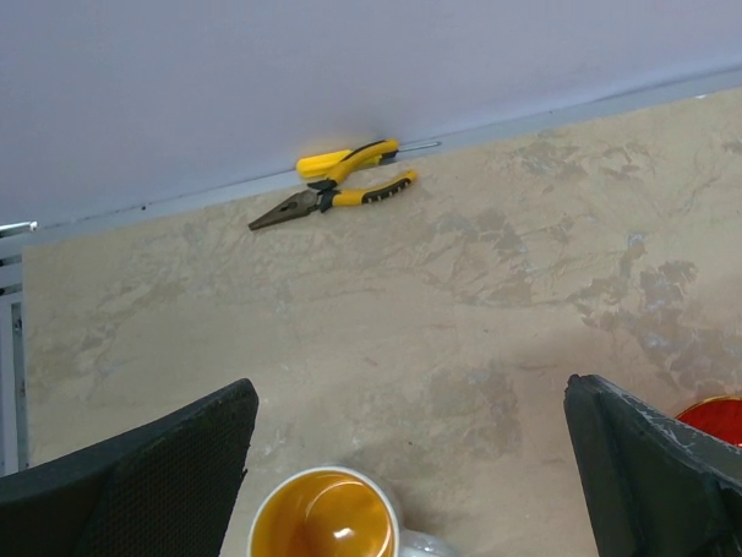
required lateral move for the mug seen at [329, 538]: left
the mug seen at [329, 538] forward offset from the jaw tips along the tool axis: 0.054m
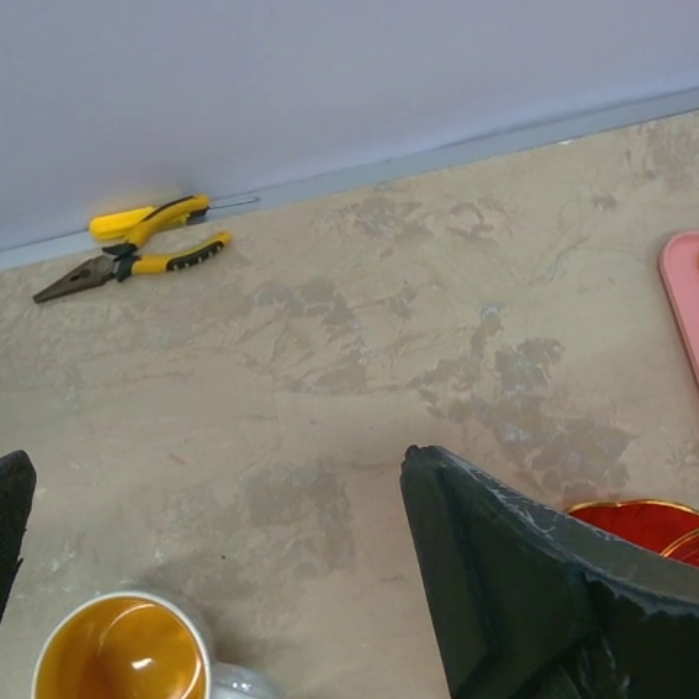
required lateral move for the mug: left
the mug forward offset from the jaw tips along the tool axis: 0.051m
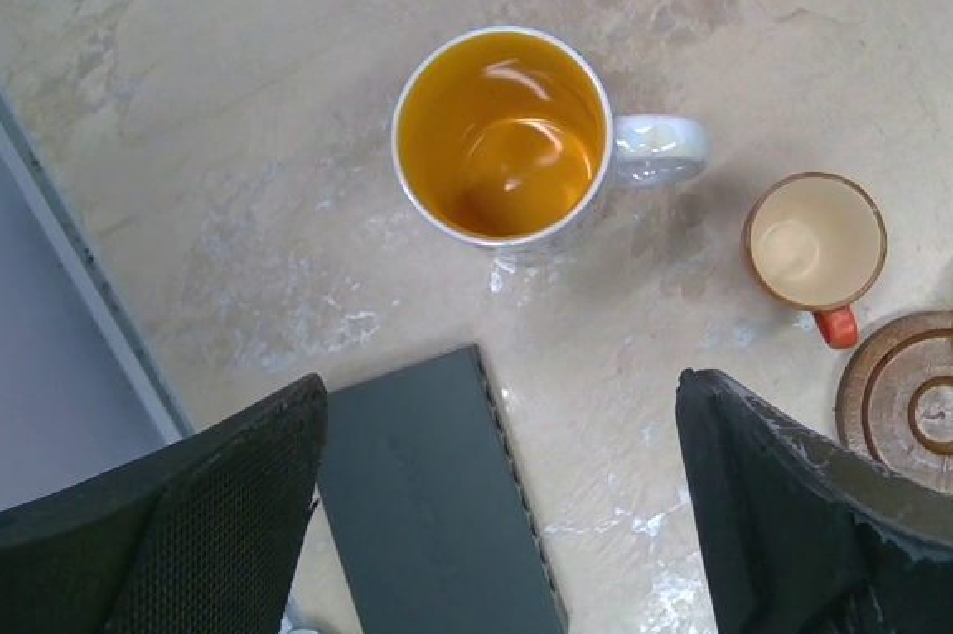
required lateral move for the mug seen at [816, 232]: right
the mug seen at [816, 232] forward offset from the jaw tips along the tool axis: 0.154m
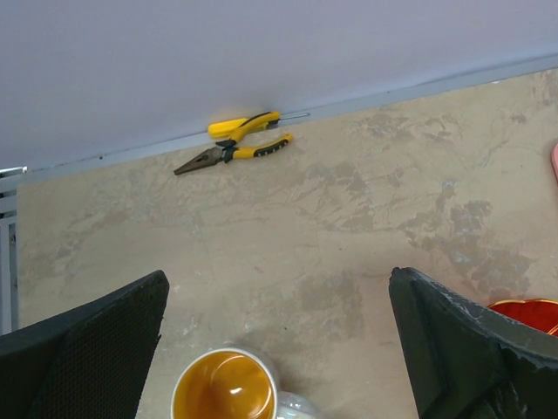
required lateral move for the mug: left
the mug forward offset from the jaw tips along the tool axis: 0.051m
